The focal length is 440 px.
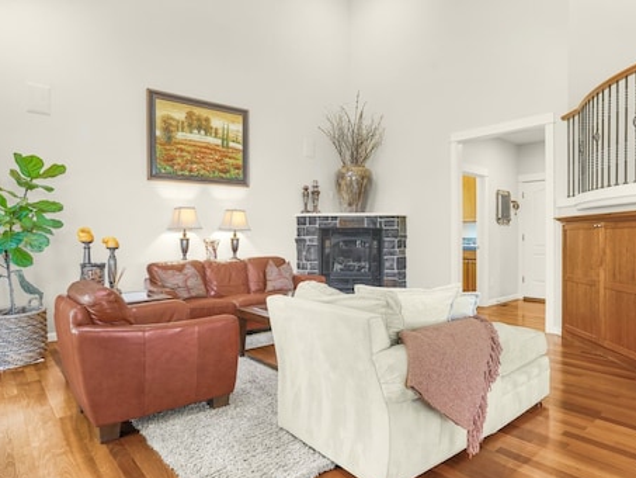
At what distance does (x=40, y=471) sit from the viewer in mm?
2023

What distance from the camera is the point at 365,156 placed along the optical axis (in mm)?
6537

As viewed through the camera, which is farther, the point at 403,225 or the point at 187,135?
the point at 403,225

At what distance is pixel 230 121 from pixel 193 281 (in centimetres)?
216

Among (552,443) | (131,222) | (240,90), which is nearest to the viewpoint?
(552,443)

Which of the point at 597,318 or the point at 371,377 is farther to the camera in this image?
the point at 597,318

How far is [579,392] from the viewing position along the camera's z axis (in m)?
3.00

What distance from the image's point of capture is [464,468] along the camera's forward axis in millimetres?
2041

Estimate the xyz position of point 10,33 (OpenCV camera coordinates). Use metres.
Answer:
(-2.93, -1.96, 4.15)

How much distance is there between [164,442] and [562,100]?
15.8 ft

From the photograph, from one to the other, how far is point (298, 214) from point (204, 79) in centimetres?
212

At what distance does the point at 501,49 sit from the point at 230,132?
11.2 ft

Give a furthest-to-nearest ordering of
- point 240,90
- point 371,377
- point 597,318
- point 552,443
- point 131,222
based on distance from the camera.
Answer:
point 240,90, point 131,222, point 597,318, point 552,443, point 371,377

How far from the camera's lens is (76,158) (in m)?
4.48

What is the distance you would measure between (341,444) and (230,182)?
13.6ft

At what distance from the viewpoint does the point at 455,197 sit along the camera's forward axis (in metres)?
5.64

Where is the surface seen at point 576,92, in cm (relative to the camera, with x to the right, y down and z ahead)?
(271, -154, 454)

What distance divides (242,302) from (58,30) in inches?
131

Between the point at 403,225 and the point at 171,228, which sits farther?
the point at 403,225

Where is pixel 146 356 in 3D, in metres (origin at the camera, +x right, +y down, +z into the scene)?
(-0.91, 0.62, 2.33)

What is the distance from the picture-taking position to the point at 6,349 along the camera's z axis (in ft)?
11.6

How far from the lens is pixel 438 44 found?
5.77 m

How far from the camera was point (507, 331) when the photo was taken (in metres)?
2.59
